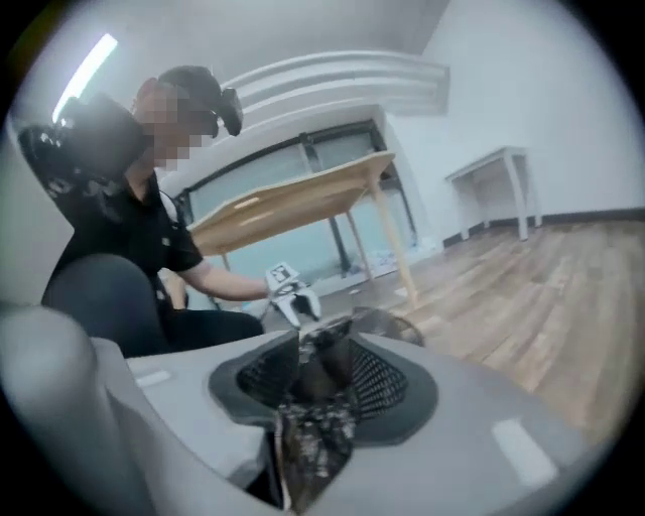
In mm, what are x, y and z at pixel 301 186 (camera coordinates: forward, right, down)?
(647, -98, -320)

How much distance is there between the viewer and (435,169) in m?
1.36

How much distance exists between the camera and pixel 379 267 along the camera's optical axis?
1.43 m

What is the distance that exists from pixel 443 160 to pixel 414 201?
27.25 inches

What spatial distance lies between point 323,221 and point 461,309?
148.9 cm

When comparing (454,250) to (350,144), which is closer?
(454,250)

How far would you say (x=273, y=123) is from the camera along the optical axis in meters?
1.29

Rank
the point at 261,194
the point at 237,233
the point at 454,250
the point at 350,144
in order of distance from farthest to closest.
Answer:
the point at 350,144, the point at 454,250, the point at 237,233, the point at 261,194

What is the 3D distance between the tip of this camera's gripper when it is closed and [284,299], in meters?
0.34

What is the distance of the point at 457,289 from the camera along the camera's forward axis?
0.67m

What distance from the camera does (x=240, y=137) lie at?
1.29 metres

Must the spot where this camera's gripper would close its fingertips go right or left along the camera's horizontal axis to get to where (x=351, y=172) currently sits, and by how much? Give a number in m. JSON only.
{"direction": "right", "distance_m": 0.137}

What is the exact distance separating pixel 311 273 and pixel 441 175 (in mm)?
1927

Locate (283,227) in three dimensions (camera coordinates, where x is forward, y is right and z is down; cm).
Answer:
(124.6, -33.7, -25.8)

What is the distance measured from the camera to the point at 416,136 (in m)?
1.32

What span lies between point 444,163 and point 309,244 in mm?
1920

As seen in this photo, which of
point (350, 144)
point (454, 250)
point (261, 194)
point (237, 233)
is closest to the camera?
point (261, 194)

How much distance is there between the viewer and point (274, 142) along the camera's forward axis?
61.38 inches

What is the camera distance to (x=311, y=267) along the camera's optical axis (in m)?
1.76

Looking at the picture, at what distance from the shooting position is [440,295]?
27.40 inches

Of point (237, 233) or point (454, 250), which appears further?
point (454, 250)

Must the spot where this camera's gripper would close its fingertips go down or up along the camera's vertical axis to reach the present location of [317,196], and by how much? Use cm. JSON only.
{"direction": "up", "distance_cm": 34.1}

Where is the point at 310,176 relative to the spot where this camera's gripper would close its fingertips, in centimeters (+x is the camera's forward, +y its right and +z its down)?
(50.6, -4.8, -40.4)

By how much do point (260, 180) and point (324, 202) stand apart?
3.907ft

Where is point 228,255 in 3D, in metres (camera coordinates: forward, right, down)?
(1.729, -1.198, -0.028)

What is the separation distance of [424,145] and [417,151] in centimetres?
17.5

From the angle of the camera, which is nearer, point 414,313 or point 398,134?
point 414,313
